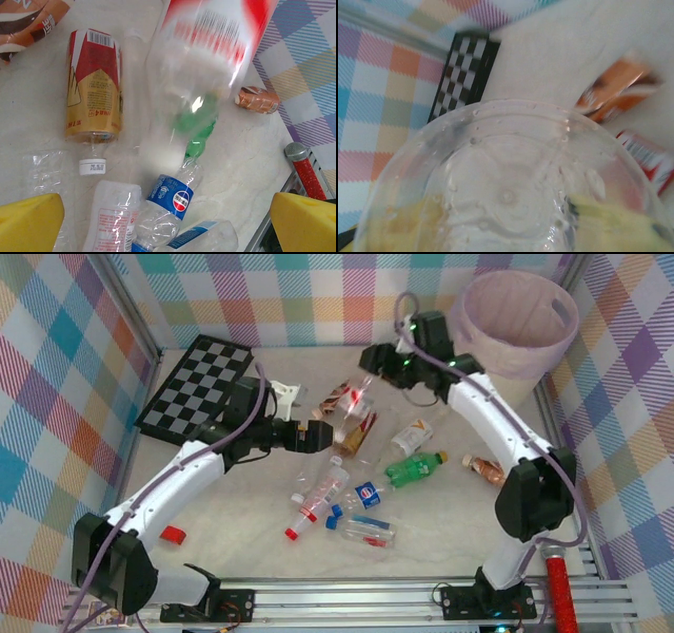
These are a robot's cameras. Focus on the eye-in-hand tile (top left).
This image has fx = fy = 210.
> Approach-axis distance from fingertips to the gold-and-red labelled bottle located at (x=94, y=86), please. (Unit: meters) Answer in JSON.
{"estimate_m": 0.171}
> Approach-axis distance from fingertips to the crumpled blue-labelled bottle located at (x=175, y=197), please. (Unit: meters) Answer in JSON.
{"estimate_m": 0.135}
> In which direction and by how much should the end effector translate sideways to align with the crumpled blue-labelled bottle located at (x=175, y=197), in meters? Answer in JSON. Use signs: + is right.
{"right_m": 0.013}
> Give the lateral move that would center the gripper on the gold-and-red labelled bottle located at (x=94, y=86). (Unit: meters) Answer in JSON. Use signs: + is right.
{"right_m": -0.083}
